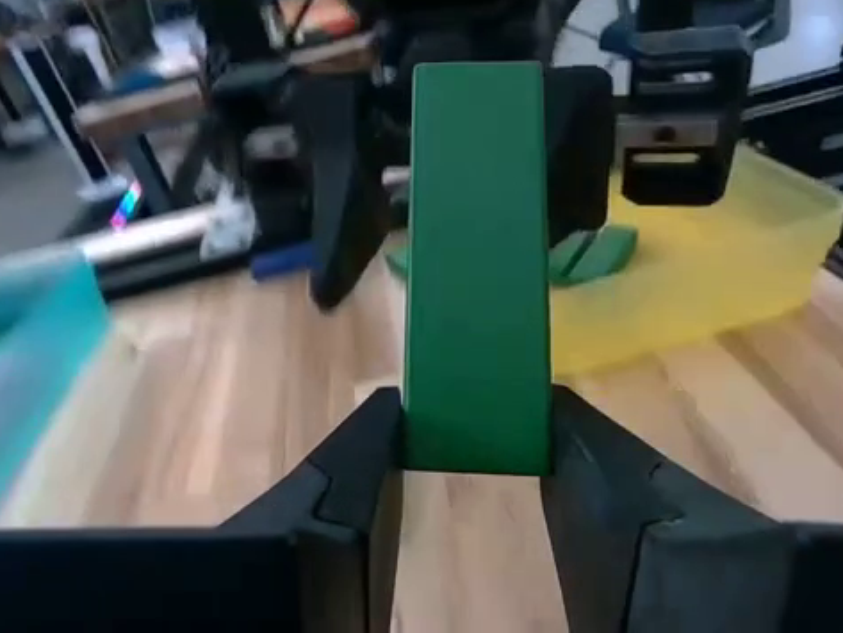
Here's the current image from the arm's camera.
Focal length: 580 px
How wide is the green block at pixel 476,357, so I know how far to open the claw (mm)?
~22 mm

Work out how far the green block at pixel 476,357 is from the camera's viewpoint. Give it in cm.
~9.2 cm

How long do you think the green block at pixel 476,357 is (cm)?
~6.9 cm

